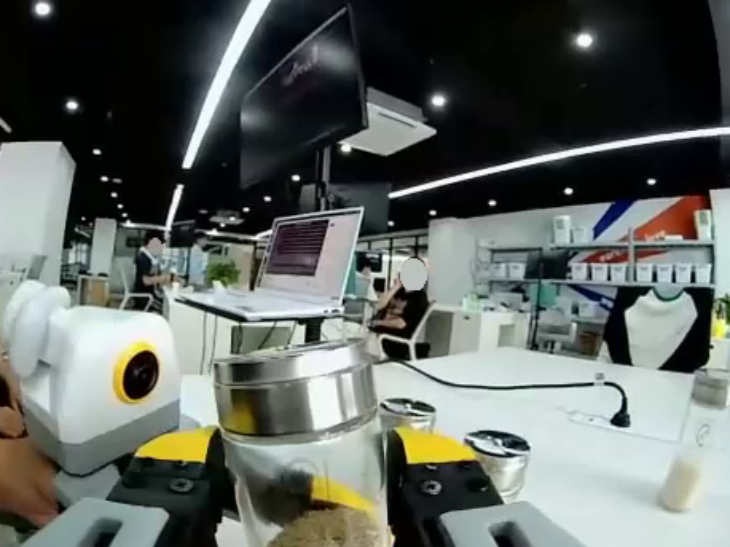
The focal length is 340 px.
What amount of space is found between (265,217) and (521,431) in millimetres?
5507

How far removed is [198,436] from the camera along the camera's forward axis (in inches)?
3.47

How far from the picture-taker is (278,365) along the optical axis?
0.082 meters

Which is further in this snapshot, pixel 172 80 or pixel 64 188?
pixel 64 188

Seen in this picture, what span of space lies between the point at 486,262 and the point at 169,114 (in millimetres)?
5340

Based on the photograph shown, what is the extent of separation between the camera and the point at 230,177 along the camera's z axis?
203.63 inches

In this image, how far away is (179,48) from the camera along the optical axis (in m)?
2.201

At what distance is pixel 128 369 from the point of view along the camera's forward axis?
99 mm

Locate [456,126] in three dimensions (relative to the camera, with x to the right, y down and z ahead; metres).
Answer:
(1.151, -1.732, 3.672)

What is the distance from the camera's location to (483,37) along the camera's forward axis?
2.181 meters

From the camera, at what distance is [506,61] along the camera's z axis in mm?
2421

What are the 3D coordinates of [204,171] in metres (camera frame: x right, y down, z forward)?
(-2.607, -1.735, 4.966)

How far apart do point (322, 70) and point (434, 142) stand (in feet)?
12.345

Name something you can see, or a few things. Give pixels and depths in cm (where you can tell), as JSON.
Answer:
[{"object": "tall slim bottle", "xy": [692, 450]}, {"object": "laptop", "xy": [302, 257], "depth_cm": 85.0}, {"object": "monitor", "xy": [302, 98], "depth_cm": 75.7}]

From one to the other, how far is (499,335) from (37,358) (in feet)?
12.720

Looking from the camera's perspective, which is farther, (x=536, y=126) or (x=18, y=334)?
(x=536, y=126)

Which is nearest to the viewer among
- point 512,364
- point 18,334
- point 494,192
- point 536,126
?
point 18,334

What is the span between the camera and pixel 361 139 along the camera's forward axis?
11.176 ft
